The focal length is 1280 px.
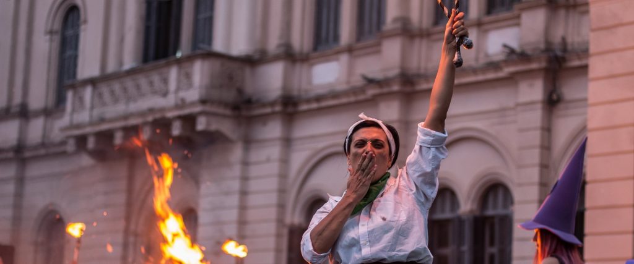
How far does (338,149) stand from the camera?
866 inches

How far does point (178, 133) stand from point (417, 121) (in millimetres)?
5199

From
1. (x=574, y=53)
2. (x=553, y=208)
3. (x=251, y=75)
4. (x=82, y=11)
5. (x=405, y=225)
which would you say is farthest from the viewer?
(x=82, y=11)

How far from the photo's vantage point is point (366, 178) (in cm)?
518

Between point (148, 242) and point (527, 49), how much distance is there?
10473 millimetres

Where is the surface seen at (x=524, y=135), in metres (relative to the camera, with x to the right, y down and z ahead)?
(3.02, 0.05, 18.59)

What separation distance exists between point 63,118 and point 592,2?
18129mm

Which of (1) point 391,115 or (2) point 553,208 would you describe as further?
(1) point 391,115

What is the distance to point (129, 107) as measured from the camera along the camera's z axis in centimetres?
2538

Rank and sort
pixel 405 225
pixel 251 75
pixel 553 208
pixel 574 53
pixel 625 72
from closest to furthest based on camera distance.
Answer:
pixel 405 225
pixel 553 208
pixel 625 72
pixel 574 53
pixel 251 75

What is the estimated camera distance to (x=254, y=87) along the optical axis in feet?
77.7

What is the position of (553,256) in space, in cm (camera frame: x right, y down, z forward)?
(128, 68, 690)

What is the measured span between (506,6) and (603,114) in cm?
848

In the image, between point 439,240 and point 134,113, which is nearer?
point 439,240

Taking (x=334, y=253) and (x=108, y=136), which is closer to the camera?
(x=334, y=253)

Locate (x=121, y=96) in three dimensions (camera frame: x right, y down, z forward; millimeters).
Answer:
(-3946, -723, 25688)

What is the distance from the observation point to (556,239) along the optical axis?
7.01 meters

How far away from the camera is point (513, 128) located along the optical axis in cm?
1889

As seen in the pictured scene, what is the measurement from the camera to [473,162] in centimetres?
1966

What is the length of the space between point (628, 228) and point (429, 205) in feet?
20.5

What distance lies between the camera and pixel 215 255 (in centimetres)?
2350

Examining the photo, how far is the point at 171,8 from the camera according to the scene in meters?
26.6

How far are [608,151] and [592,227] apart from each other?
713 mm
